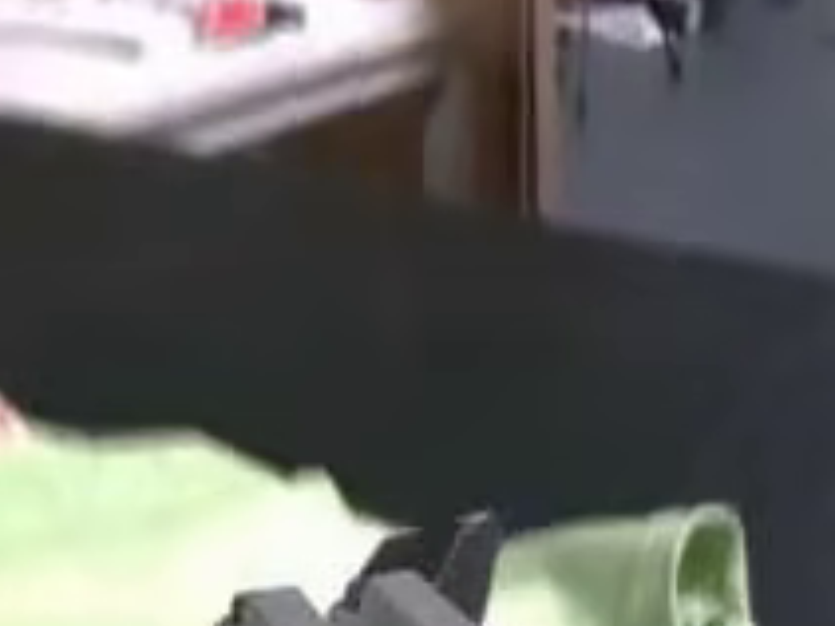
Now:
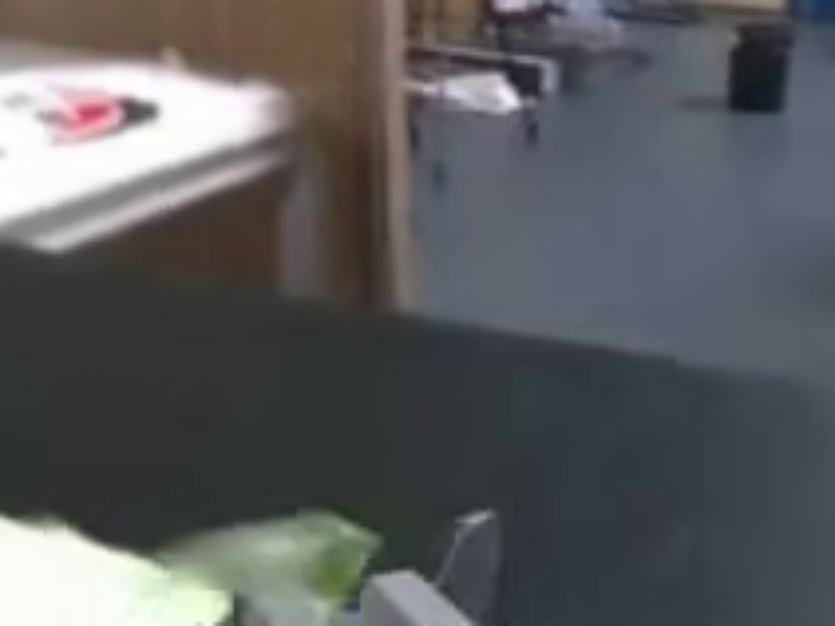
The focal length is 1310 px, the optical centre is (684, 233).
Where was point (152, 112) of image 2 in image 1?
[297, 16]
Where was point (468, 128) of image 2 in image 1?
[611, 63]
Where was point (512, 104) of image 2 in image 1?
[655, 39]
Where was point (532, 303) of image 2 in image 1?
[674, 238]
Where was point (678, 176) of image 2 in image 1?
[824, 114]
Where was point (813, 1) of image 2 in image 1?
out of view
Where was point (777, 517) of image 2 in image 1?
out of view
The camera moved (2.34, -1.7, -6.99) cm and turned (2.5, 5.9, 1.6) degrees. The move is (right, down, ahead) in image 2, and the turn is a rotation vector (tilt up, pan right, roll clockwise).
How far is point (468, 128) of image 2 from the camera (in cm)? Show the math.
Same point in image 1: (611, 63)
Lens distortion: small
Corrected for the turn = (611, 63) rotated by (-2.5, -5.9, -1.6) degrees = (471, 123)
Disparity in y = 123 - 128 = -5 px, too small to triangulate
Depth by eye ≈ 477.8 cm
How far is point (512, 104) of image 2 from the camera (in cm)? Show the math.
Same point in image 1: (655, 39)
Lens distortion: small
Corrected for the turn = (655, 39) rotated by (-2.5, -5.9, -1.6) degrees = (515, 99)
Disparity in y = 99 - 104 = -5 px, too small to triangulate
Depth by eye ≈ 507.3 cm
